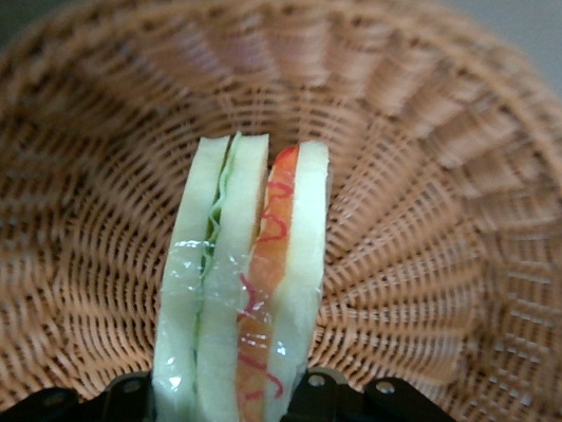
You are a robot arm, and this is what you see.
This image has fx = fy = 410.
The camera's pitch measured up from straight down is 14°.
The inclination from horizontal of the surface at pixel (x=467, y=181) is 51°.
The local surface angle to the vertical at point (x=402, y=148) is 88°.
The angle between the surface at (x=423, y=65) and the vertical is 31°.
